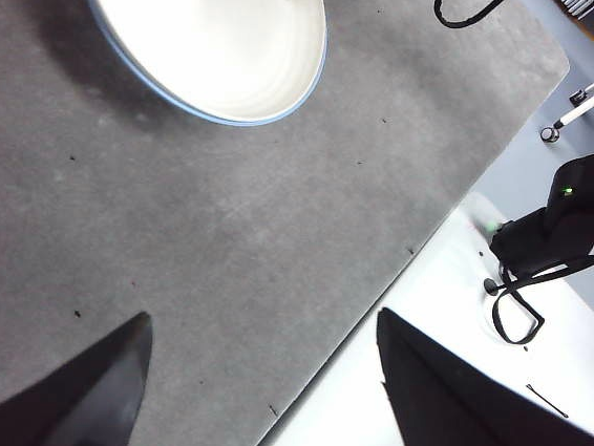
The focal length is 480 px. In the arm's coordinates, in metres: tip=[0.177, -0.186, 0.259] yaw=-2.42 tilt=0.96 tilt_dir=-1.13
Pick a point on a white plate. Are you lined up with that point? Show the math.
White plate: pixel (221, 35)
Spot straight below the gripper: (132, 432)
Error right in the image ≈ 0.017 m
Error up in the image ≈ 0.292 m
Image right, in the arm's axes = (cos(yaw), sin(yaw)) = (cos(-2.42), sin(-2.42)) = (-0.751, -0.661)
Image up, in the arm's axes = (-sin(yaw), cos(yaw)) = (0.661, -0.751)
Move = error right × image right + error up × image up = 0.017 × (-0.751, -0.661) + 0.292 × (0.661, -0.751) = (0.180, -0.231) m
Goal = tip + move = (0.177, -0.186) + (0.180, -0.231) = (0.357, -0.417) m
Length of the move = √(0.180² + (-0.231)²) = 0.293 m
Lined up (within 0.02 m)? 0.293 ≥ 0.02, so no
